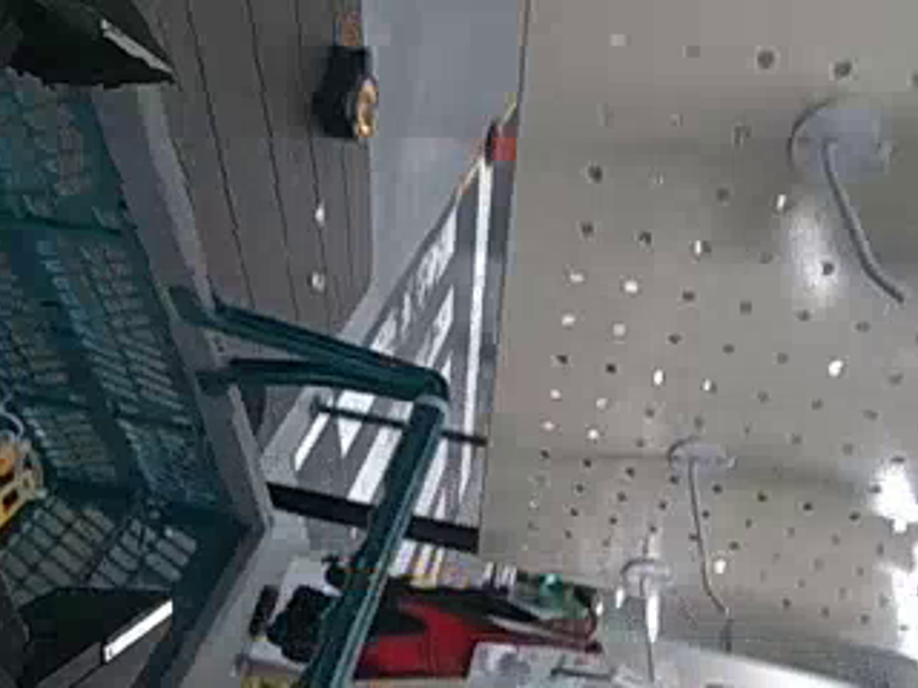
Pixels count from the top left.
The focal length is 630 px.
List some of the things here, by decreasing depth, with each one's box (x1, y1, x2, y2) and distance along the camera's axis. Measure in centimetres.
metal pegboard hook: [668, 439, 734, 654], 39.2 cm
metal pegboard hook: [789, 100, 907, 304], 25.6 cm

